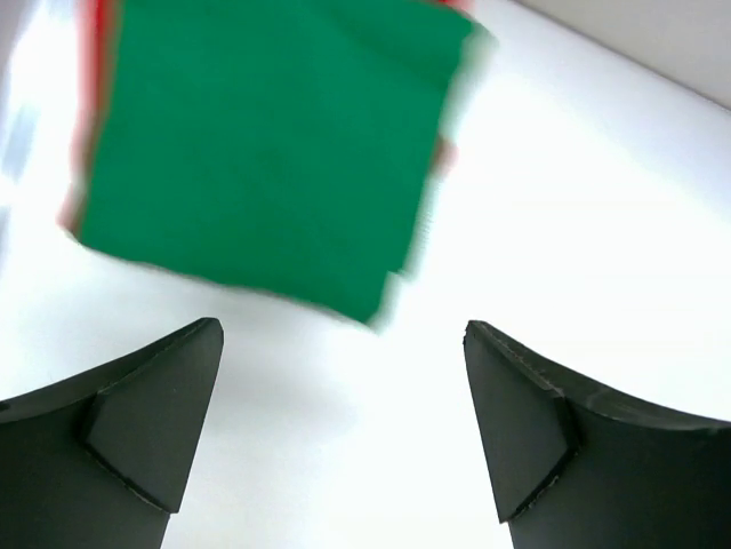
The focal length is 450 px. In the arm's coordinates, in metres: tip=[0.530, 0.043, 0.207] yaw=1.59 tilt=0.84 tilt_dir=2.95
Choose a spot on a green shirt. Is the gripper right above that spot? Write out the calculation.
Green shirt: pixel (264, 149)
Where the gripper would land: (296, 285)
Gap right in the image ≈ -0.021 m
Gap up in the image ≈ 0.093 m
Image right, in the arm's axes = (cos(yaw), sin(yaw)) = (cos(1.59), sin(1.59)) = (-0.019, 1.000)
Image up, in the arm's axes = (-sin(yaw), cos(yaw)) = (-1.000, -0.019)
Move = gap right * image right + gap up * image up = -0.021 * (-0.019, 1.000) + 0.093 * (-1.000, -0.019) = (-0.093, -0.023) m
Goal = tip + move = (0.530, 0.043) + (-0.093, -0.023) = (0.437, 0.020) m
Length of the move = sqrt((-0.093)^2 + (-0.023)^2) = 0.096 m
Lined up (within 0.02 m)? 0.096 >= 0.02, so no
